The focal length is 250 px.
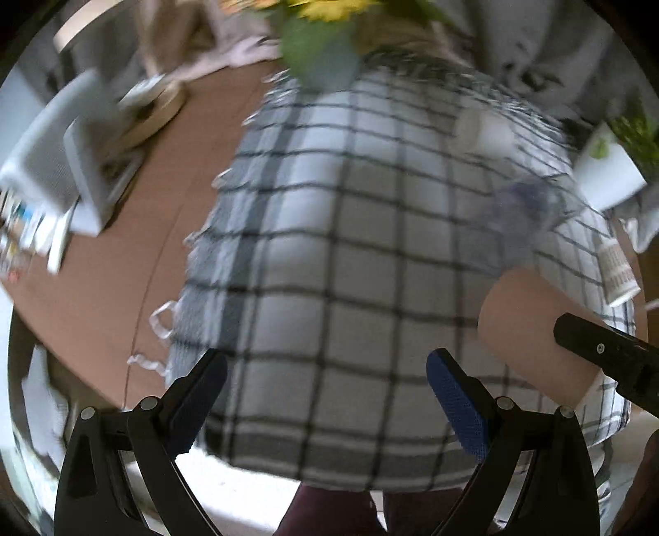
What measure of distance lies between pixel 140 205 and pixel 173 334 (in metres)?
0.179

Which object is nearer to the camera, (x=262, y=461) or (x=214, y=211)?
(x=262, y=461)

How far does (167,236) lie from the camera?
23.1 centimetres

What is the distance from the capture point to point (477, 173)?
0.856 ft

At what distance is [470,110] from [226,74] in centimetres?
44.4

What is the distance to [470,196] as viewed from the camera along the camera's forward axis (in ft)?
0.811

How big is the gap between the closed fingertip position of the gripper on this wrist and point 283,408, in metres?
0.089

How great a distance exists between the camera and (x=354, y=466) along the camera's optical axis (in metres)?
0.164

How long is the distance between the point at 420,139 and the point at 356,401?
1.013ft

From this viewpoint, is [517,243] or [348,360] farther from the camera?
[517,243]

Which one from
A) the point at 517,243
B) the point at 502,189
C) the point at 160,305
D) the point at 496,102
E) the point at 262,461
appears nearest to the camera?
the point at 262,461

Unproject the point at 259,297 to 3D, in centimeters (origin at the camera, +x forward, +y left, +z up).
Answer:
(20.7, 5.6, -1.5)

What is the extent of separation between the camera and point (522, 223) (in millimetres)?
238

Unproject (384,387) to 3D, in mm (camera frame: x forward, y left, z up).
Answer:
(186, -46, -85)

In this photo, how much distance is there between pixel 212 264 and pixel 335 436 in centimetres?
18.2

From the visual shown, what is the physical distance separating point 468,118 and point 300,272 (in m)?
0.294

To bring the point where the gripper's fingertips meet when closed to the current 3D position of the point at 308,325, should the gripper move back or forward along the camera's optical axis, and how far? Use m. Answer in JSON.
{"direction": "forward", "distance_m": 0.070}

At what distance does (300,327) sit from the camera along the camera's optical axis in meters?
0.200

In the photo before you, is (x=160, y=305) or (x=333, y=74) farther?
(x=333, y=74)

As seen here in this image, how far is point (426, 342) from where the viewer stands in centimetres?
19.7

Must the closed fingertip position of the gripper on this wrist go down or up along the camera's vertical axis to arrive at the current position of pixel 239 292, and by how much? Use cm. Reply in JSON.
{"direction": "up", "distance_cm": 2.4}

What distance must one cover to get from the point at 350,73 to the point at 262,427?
449 millimetres

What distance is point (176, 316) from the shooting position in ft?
0.664

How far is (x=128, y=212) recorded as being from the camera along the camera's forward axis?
24.3 cm

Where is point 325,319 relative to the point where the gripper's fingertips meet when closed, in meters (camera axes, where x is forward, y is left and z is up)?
(0.072, 0.001, 0.003)

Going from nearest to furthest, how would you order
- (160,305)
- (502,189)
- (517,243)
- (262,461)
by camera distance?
(262,461), (160,305), (517,243), (502,189)

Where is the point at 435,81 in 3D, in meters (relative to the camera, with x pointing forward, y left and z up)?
(0.332, -0.203, 0.370)
